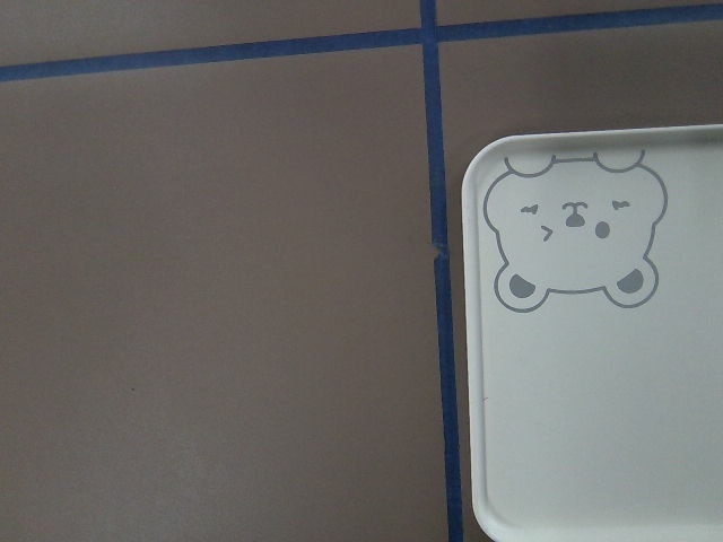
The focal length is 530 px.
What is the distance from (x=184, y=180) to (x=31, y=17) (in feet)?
0.473

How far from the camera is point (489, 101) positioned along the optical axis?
0.324 m

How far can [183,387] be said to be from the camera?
352 millimetres

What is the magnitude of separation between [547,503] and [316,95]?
30.1cm

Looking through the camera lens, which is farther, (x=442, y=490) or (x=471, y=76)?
(x=442, y=490)

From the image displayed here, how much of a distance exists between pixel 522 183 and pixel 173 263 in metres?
0.229

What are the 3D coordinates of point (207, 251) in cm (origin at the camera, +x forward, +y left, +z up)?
(34.3, 10.1, 1.5)

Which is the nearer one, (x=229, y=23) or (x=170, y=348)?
(x=229, y=23)

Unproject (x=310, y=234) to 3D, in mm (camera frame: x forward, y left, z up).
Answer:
(338, 33, 26)

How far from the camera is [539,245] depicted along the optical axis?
0.327 metres

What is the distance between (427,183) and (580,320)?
12.9 centimetres

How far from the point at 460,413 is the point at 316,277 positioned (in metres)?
0.129

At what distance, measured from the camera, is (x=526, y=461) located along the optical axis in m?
0.339

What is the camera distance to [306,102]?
0.331 metres

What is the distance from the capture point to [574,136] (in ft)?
1.041

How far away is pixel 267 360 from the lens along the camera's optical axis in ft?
1.140

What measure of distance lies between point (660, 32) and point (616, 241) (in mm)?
128

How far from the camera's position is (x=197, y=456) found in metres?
0.356

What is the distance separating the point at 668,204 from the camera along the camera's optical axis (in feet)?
1.051

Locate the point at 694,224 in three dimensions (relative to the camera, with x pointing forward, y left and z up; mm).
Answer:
(321, -203, 31)

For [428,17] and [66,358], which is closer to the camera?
[428,17]
